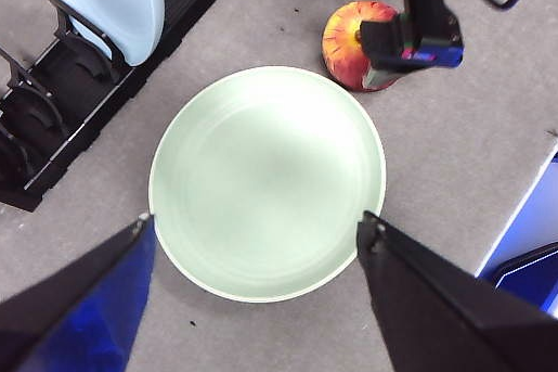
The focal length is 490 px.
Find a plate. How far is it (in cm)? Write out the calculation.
Location: (268, 181)
Edge pixels: (209, 291), (322, 77)
Size in the image = sqrt((322 - 209)**2 + (291 - 77)**2) = 242 px
Actual size ~ 20.2 cm
Depth = focal length * actual size / size in the image = 490 * 20.2 / 242 = 40.9 cm
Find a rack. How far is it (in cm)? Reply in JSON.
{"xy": [66, 76], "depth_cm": 52.6}
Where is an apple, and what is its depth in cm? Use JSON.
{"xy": [341, 49], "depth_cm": 39.6}
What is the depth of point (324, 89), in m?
0.43
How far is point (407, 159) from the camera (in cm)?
40.8
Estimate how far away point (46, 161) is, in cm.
47.2
